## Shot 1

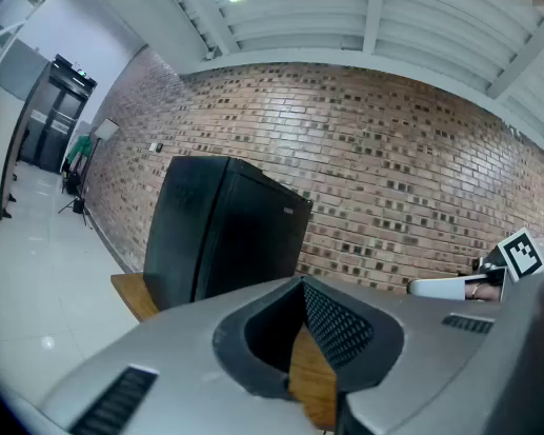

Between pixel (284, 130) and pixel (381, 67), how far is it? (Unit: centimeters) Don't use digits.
one hundred five centimetres
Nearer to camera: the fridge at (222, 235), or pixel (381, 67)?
the fridge at (222, 235)
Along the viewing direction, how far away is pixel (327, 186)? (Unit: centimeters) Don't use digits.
ninety-one centimetres
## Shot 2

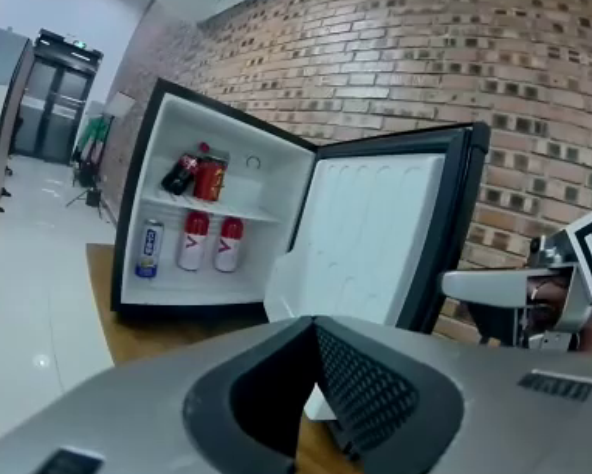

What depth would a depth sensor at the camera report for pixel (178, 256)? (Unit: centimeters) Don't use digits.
sixty-four centimetres
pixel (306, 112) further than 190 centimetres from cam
no
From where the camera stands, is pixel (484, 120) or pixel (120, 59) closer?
pixel (484, 120)
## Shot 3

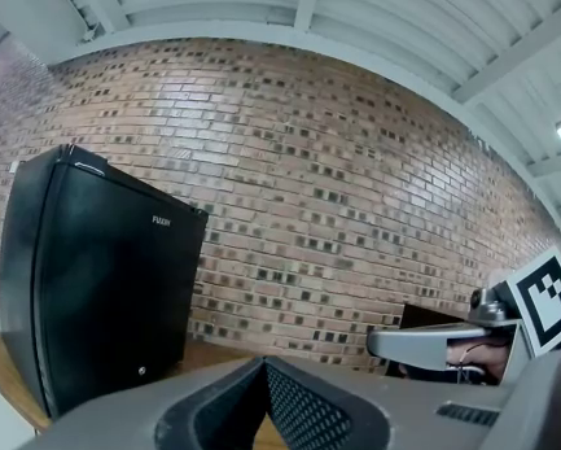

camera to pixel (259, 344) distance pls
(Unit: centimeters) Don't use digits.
eighty-one centimetres
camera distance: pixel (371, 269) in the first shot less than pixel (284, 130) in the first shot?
yes
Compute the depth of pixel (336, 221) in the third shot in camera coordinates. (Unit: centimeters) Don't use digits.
ninety-five centimetres
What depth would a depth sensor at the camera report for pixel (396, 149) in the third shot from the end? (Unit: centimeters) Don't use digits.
seventy-six centimetres
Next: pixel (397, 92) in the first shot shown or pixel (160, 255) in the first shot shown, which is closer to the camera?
pixel (160, 255) in the first shot shown
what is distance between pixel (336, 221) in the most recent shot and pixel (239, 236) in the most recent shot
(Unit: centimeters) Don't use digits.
forty-seven centimetres
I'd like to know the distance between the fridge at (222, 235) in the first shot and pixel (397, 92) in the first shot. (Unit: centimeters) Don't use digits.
one hundred forty-eight centimetres
